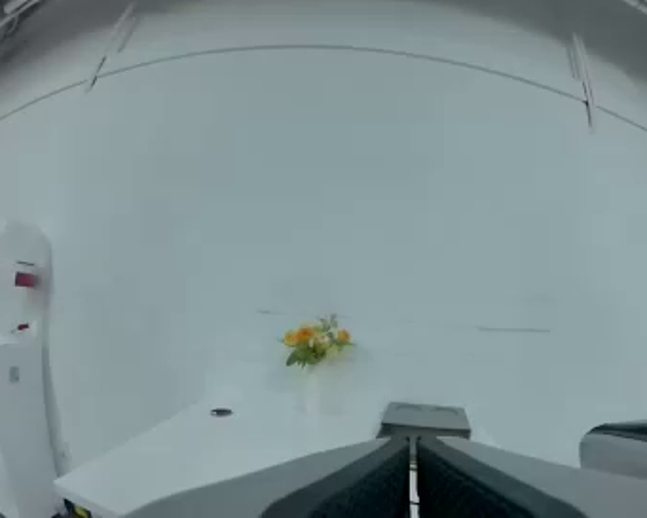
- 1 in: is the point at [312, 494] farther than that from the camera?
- Yes
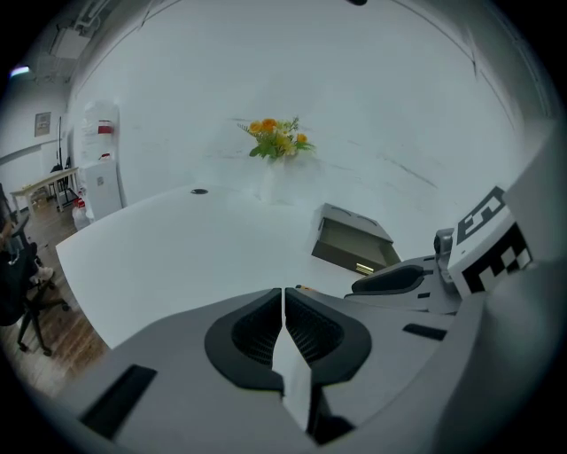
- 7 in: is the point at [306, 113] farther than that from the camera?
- Yes
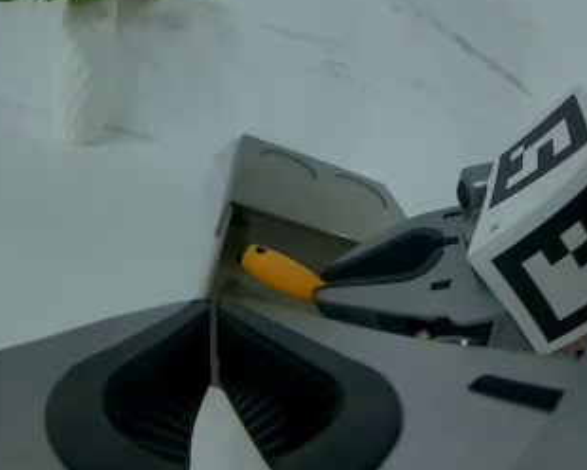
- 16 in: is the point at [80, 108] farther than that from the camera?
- No
